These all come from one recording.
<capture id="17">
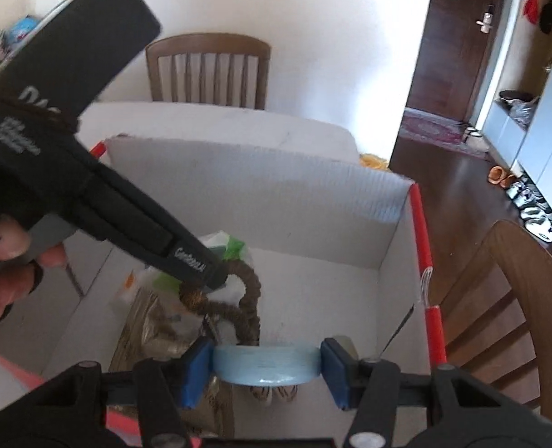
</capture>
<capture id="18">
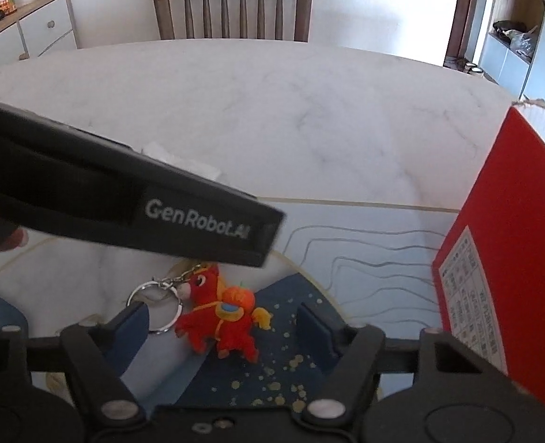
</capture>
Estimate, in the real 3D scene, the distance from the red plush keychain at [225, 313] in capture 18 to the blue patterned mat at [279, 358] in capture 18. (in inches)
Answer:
around 1.3 inches
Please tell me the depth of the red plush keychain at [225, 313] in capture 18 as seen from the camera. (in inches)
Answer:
around 5.9 inches
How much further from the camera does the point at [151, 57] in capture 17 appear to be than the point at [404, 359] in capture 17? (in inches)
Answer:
around 33.7 inches
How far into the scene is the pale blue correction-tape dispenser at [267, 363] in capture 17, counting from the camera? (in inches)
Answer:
around 4.3 inches
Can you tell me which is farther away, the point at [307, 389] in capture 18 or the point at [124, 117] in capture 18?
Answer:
the point at [124, 117] in capture 18
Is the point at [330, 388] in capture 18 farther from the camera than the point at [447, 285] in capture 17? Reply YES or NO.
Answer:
NO
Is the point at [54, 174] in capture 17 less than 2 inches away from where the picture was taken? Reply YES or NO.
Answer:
NO
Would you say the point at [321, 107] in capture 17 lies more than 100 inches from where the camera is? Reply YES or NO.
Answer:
NO
